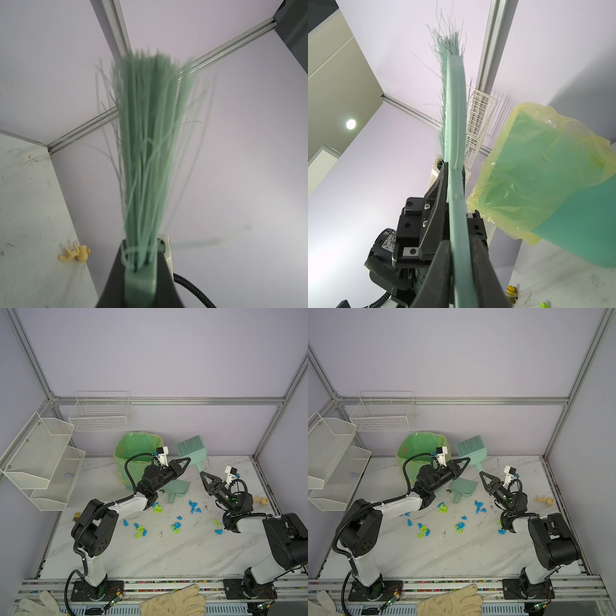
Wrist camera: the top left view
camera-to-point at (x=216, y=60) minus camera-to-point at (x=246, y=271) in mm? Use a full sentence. The depth offset of the point at (x=216, y=60) relative to the point at (x=246, y=271) is 101 mm.
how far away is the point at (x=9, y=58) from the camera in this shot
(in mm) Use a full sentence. The camera sees the point at (x=9, y=58) at a depth of 316 mm.
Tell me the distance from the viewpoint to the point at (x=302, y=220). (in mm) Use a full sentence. The camera sees the point at (x=302, y=220) at a depth of 593 mm.
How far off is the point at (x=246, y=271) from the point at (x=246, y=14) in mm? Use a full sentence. The actual distance between the point at (x=246, y=14) and the point at (x=246, y=271) is close to 783 mm.
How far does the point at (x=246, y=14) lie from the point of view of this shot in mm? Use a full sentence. From the viewpoint of this photo, the point at (x=246, y=14) is 592 mm away.
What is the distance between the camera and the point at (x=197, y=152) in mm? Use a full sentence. Seen from the camera, the point at (x=197, y=152) lies at a depth of 637 mm.
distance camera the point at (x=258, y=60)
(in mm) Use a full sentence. The distance from the camera to the point at (x=258, y=60) is 677 mm.
